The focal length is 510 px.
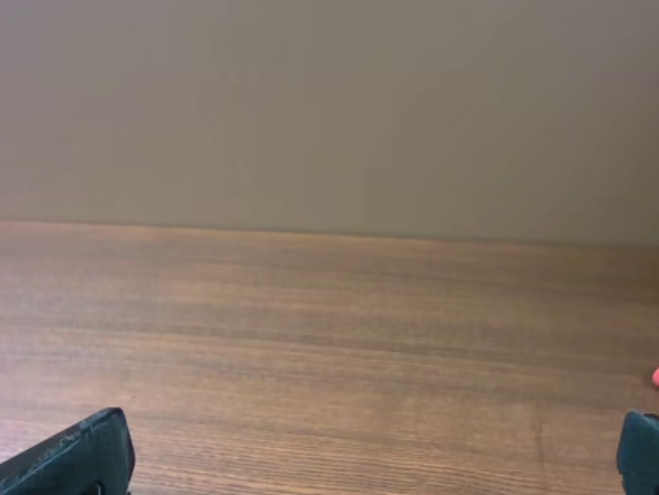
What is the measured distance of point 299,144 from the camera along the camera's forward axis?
60.5cm

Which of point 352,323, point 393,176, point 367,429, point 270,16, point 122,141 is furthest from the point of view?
point 122,141

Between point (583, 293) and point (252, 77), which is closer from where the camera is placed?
point (583, 293)

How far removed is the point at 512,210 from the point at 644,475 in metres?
0.539

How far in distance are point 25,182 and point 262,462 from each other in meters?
0.559

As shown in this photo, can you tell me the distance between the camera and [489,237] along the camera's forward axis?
60.9 cm

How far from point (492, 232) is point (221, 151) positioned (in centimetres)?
34.2

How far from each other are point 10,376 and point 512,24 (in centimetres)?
55.1

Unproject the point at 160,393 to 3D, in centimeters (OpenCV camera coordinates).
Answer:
(-12.5, 11.0, 39.5)

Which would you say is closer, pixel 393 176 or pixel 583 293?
pixel 583 293

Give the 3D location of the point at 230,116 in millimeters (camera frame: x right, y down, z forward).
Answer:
(-112, -152, 606)

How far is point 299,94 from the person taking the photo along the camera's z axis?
0.577m

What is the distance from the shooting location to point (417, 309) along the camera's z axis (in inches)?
18.94

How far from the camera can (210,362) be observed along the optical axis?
0.425m

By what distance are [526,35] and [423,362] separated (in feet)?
1.143

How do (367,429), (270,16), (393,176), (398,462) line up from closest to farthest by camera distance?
(398,462)
(367,429)
(270,16)
(393,176)

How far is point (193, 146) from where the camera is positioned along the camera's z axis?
0.634 m

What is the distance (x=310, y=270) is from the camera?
562mm

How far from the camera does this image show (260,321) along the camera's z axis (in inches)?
18.77

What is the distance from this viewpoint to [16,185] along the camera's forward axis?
710 millimetres

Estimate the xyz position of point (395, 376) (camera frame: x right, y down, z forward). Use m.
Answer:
(0.052, 0.101, 0.394)

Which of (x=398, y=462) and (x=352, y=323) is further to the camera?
(x=352, y=323)

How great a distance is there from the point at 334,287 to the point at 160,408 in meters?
0.208
